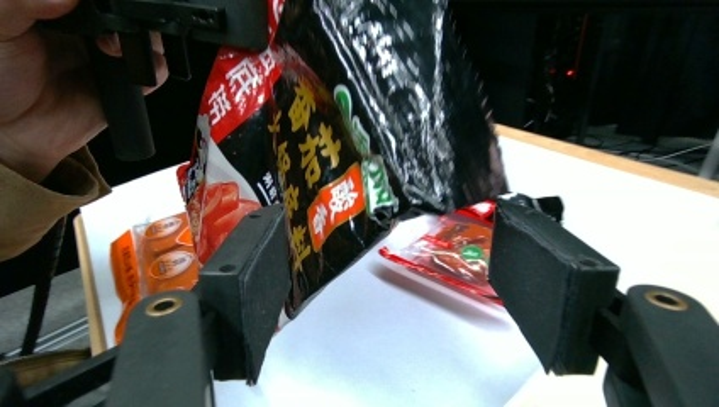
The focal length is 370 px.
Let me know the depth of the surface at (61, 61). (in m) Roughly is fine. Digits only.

0.21

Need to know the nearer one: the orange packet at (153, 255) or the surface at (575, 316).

surface at (575, 316)

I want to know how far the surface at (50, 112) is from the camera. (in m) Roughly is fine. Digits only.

0.21

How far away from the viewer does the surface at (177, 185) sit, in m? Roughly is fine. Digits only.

0.50

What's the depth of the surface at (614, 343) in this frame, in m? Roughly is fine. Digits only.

0.07

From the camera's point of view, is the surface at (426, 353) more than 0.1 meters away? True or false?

True

